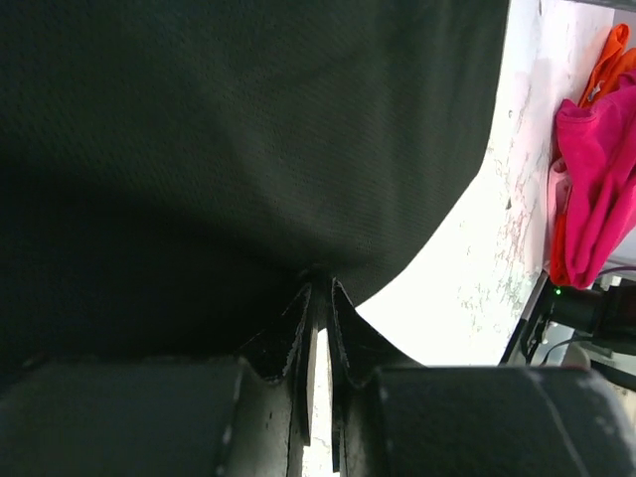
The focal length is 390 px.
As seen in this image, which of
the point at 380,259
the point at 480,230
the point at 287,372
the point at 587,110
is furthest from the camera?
the point at 587,110

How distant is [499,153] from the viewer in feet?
0.97

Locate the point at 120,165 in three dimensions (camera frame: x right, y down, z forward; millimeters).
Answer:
(-45, -17, 86)

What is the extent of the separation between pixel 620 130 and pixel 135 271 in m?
0.48

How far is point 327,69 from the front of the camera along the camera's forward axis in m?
0.12

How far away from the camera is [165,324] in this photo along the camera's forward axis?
10.5cm

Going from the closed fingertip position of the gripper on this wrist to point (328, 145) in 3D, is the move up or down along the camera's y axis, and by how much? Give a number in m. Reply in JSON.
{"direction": "up", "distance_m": 0.051}

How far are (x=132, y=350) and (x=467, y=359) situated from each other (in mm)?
335

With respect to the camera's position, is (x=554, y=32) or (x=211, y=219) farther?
(x=554, y=32)

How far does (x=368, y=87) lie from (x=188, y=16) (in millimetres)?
71

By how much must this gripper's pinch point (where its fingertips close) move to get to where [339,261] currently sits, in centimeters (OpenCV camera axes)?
(0.8, -1.0, 0.6)

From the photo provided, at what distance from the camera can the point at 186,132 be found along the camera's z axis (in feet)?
0.31

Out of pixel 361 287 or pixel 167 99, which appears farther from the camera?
pixel 361 287

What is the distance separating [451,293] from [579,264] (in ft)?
0.96

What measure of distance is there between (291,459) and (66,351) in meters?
0.06

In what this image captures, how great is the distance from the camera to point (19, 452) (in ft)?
0.10

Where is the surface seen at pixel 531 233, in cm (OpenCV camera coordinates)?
(23.2, -0.8, 43.3)

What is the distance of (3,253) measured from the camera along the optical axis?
0.256 ft

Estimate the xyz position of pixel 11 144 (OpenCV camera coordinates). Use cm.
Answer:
(-5.9, -1.8, 7.3)

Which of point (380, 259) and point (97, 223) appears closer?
point (97, 223)

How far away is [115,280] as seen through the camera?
9.4 centimetres

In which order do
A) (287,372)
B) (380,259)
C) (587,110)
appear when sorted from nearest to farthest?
(287,372) < (380,259) < (587,110)

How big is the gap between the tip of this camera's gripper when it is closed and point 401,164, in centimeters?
6.7

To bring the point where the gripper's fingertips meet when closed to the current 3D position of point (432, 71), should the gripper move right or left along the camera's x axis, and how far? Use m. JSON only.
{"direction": "right", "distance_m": 0.050}

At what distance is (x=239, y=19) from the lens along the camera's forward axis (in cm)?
9.9

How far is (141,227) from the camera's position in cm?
9.5

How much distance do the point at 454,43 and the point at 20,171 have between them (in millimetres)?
185
